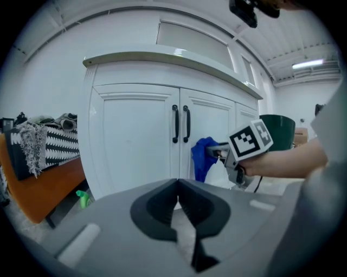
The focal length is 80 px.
The distance between the lens and the cloth seen at (201, 159) is 25.8cm.
The distance of the point at (216, 177) from the handles seen at (188, 123) is about 30.3cm.
The scene depth at the handles seen at (188, 123) is 24.6cm.
